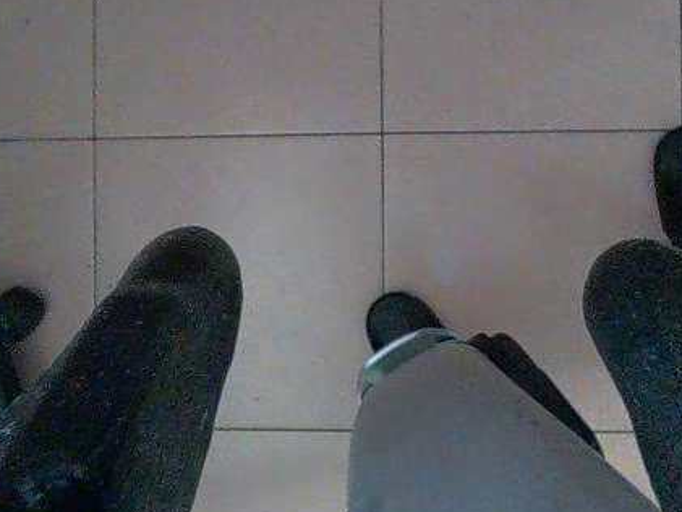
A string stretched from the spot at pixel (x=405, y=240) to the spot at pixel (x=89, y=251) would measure 31 cm.
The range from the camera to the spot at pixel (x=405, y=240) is 62 cm.
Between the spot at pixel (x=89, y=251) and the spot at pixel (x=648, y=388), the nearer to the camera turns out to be the spot at pixel (x=648, y=388).
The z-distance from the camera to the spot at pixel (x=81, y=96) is 63 cm.
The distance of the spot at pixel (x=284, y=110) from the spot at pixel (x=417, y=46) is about 14 cm.
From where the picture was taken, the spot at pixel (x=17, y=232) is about 65 cm away.
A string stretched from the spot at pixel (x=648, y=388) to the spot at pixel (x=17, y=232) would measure 67 cm.
